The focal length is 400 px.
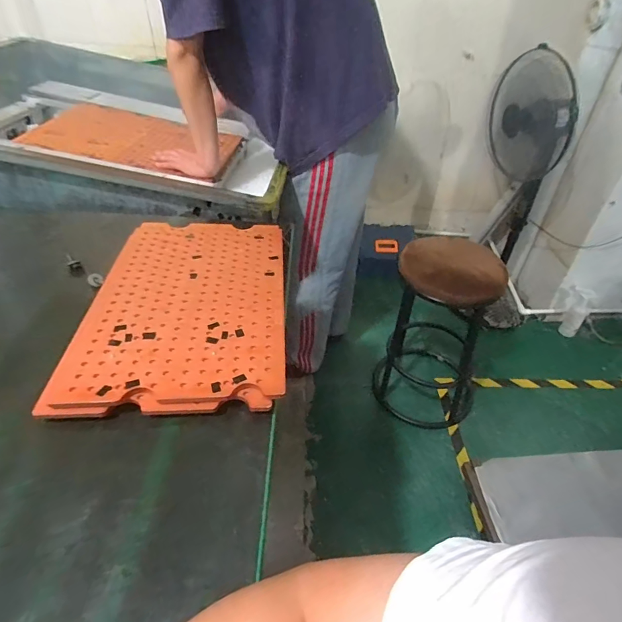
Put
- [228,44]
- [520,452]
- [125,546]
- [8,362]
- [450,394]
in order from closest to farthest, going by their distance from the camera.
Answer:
[125,546] → [8,362] → [228,44] → [520,452] → [450,394]

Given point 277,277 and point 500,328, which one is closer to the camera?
point 277,277

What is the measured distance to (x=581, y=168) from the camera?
1.24 m

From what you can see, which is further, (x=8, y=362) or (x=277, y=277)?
(x=277, y=277)

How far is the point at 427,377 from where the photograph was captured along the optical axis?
1.37 metres

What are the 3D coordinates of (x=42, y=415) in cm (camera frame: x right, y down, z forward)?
(-27.8, 11.0, 43.9)

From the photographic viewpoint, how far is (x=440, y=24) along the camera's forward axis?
135.8cm

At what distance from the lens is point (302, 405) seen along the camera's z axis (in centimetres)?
132.6

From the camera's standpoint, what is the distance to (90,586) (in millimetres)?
342

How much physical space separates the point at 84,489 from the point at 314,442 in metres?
0.91

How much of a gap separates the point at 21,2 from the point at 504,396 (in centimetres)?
206.0

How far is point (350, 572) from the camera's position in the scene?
0.947 feet

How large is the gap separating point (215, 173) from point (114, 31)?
0.88 metres

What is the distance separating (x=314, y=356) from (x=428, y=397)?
40.5cm

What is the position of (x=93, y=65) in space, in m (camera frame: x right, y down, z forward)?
(-0.709, -0.806, 1.392)

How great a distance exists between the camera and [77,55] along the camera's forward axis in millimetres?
1378

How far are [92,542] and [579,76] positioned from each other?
5.334 ft

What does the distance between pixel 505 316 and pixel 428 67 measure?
949 millimetres

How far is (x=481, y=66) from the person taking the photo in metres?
1.38

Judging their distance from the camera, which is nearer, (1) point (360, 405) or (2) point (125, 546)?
(2) point (125, 546)

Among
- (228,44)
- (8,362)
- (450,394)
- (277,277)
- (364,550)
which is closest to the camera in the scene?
(8,362)

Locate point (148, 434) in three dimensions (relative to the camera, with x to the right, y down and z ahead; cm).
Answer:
(-17.3, 13.2, 44.3)

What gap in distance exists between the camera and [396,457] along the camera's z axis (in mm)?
1224
